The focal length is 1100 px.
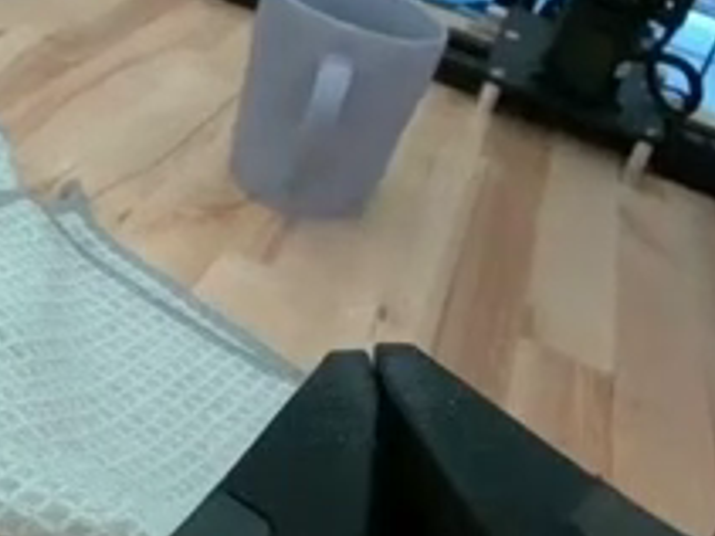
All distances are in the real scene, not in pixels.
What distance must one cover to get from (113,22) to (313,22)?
0.234 m

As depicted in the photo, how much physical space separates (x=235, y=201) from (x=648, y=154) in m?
0.335

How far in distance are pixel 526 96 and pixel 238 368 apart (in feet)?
1.338

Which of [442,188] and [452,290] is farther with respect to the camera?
[442,188]

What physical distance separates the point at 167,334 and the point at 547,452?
0.327 metres

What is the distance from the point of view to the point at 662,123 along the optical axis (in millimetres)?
759

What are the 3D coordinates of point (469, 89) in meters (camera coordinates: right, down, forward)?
(0.075, -0.124, 0.763)

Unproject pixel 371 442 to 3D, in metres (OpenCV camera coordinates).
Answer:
(0.001, 0.013, 0.083)

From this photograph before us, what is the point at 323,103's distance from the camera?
1.585 feet

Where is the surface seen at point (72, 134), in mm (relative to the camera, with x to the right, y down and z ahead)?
(-138, -65, 519)

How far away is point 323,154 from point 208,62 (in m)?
0.181

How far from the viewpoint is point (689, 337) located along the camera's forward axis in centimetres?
55.3

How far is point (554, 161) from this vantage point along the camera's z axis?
70.3cm

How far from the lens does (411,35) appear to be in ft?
1.723

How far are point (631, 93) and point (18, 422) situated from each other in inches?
22.73

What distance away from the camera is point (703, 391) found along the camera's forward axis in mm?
509

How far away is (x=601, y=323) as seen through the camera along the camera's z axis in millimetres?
532

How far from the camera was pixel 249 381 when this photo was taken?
391mm

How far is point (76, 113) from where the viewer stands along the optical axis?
538mm

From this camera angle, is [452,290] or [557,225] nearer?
[452,290]
